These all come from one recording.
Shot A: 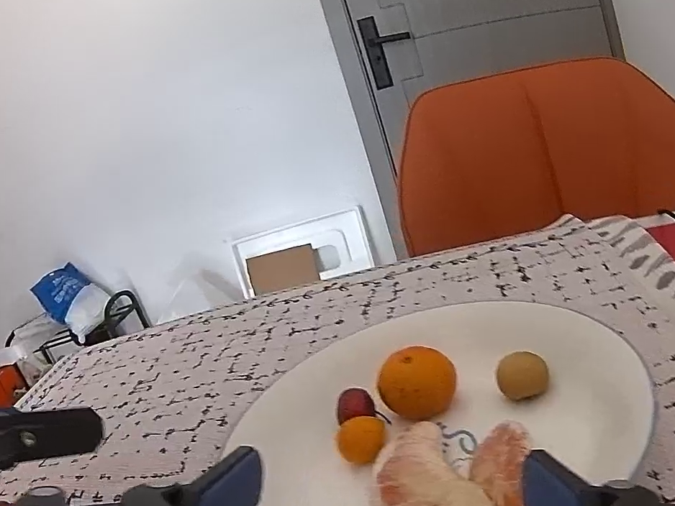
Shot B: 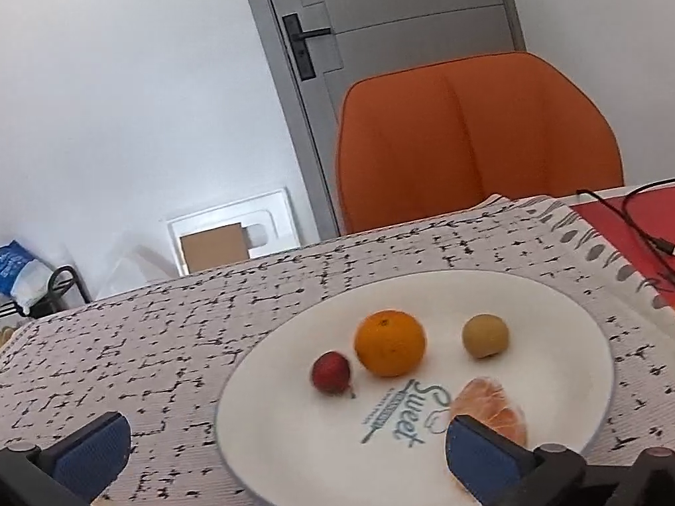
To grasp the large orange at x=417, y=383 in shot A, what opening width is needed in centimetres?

4.3 cm

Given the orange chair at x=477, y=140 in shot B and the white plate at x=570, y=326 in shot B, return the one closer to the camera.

the white plate

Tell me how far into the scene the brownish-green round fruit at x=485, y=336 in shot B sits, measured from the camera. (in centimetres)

26.6 cm

